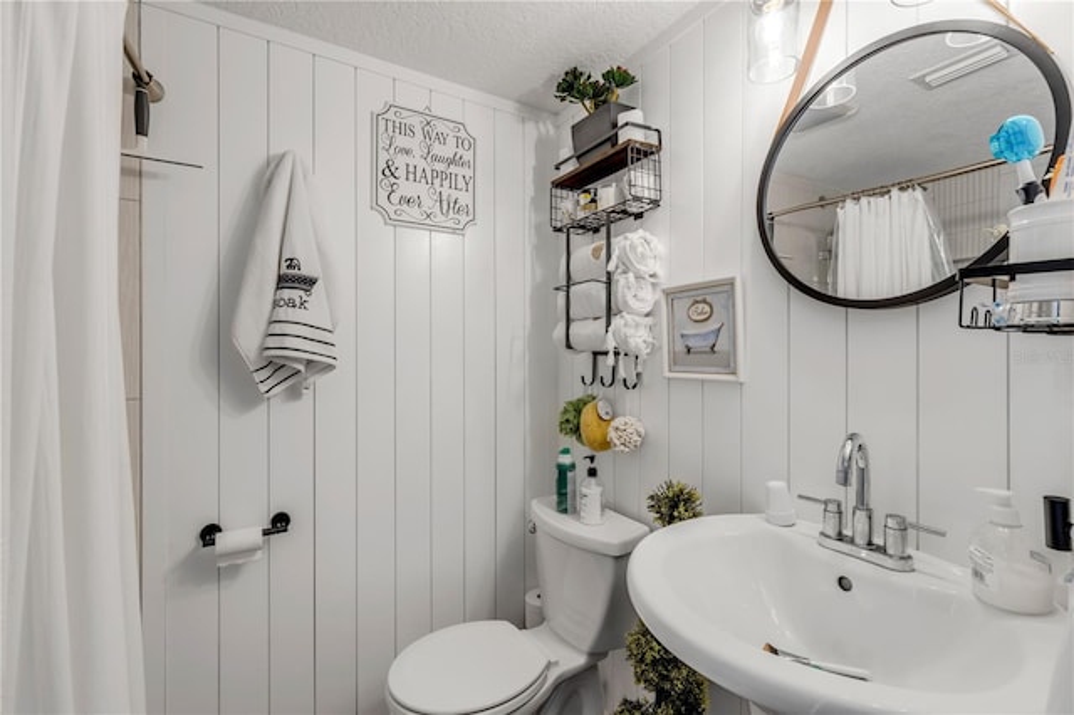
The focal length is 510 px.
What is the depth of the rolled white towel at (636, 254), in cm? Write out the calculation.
Edge pixels: (607, 265), (664, 265)
Real size ≈ 15.9 cm
Size in the image = 664 - 607 = 57 px
Depth = focal length · real size / size in the image = 510 · 15.9 / 57 = 142.3 cm
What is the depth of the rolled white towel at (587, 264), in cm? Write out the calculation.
Edge pixels: (559, 263), (607, 263)
Real size ≈ 15.0 cm
Size in the image = 607 - 559 = 48 px
Depth = focal length · real size / size in the image = 510 · 15.0 / 48 = 159.4 cm
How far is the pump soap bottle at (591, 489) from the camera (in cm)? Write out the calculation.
Edge pixels: (590, 455), (590, 524)
Real size ≈ 20.4 cm
Size in the image = 524 - 455 = 69 px
Depth = focal length · real size / size in the image = 510 · 20.4 / 69 = 150.8 cm
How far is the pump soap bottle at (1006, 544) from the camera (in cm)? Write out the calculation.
Edge pixels: (1011, 492), (1011, 613)
Real size ≈ 17.5 cm
Size in the image = 613 - 492 = 121 px
Depth = focal length · real size / size in the image = 510 · 17.5 / 121 = 73.8 cm
